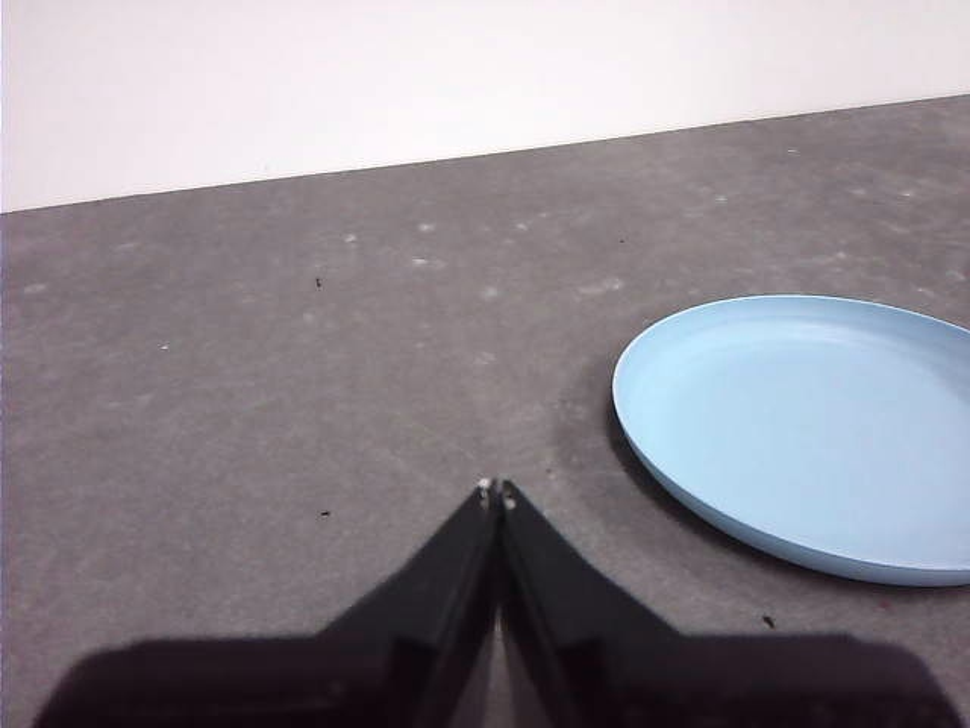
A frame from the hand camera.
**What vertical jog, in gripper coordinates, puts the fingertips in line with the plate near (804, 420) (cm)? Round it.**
Go 7 centimeters down.

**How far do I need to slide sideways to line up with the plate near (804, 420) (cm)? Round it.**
Close to 15 centimeters right.

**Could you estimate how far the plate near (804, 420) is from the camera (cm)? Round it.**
Around 34 centimeters.

